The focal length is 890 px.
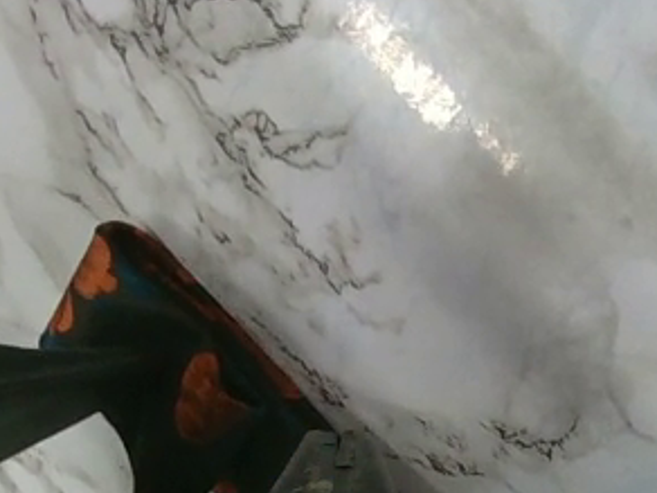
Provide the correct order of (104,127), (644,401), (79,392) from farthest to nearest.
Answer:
(104,127)
(79,392)
(644,401)

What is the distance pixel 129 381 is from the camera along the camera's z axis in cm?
20.2

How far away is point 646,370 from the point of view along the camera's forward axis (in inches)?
6.40

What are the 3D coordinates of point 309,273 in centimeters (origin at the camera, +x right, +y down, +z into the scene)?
(-0.4, 0.6, 20.2)

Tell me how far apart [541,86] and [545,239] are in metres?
0.029

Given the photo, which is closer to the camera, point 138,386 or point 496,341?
point 496,341

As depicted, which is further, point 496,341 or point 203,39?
point 203,39

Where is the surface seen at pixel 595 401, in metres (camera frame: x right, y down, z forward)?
(0.052, 0.030, 0.169)

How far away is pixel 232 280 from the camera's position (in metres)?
0.214

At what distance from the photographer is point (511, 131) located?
170mm

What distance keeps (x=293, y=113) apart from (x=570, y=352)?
0.078 m

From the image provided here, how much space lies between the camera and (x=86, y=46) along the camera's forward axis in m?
0.228

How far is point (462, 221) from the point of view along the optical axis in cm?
17.9

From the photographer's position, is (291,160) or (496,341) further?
(291,160)

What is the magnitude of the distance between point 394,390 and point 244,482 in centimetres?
4.6

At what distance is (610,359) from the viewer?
0.166 metres

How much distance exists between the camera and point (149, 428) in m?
0.213

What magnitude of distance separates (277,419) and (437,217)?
0.061 metres

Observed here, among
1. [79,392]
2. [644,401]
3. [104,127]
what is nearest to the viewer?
[644,401]

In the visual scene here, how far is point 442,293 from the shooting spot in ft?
0.604

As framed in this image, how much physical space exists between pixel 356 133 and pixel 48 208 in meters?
0.101

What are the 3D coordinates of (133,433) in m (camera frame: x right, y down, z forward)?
(-0.048, 0.046, 0.216)
